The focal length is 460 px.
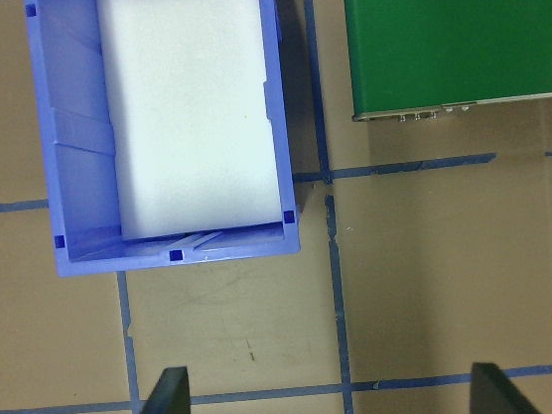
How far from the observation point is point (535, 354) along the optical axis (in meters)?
0.495

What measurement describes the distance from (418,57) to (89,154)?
321 mm

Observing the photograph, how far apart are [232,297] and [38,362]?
0.243m

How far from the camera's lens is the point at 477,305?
49.7 centimetres

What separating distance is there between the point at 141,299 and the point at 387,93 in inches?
13.69

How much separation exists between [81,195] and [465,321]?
1.362ft

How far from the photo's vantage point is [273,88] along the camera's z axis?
1.269ft

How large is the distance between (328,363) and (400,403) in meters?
0.093

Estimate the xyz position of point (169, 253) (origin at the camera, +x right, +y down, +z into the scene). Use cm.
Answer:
(-8.8, 3.8, 38.1)

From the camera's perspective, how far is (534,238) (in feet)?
1.603

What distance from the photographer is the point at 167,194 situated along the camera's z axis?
488mm

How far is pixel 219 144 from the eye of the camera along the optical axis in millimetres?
483

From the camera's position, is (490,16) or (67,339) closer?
(490,16)

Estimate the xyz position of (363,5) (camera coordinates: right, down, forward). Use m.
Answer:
(0.081, -0.185, 0.421)

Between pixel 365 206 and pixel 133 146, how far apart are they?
0.256m

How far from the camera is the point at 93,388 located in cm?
53.8

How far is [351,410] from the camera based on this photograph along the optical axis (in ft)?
1.688

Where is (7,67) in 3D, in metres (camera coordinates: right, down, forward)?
(-0.302, -0.158, 0.527)

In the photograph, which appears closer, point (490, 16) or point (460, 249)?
point (490, 16)

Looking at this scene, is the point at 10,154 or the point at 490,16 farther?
the point at 10,154

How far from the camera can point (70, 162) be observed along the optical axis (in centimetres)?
41.2
